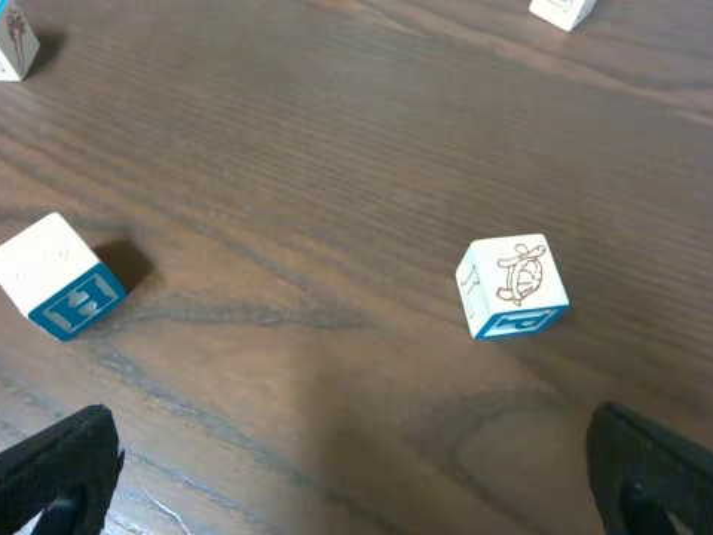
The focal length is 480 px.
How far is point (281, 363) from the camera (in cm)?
18.8
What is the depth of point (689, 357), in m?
0.20
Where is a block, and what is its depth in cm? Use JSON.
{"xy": [60, 284], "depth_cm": 16.7}
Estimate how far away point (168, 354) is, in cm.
18.7
